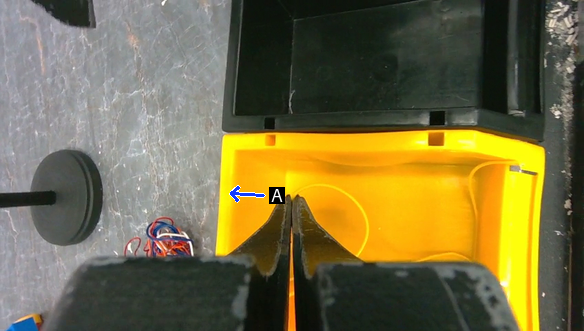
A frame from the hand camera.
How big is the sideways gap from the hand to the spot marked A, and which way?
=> Left by 38mm
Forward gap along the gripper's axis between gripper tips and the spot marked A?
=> 24mm
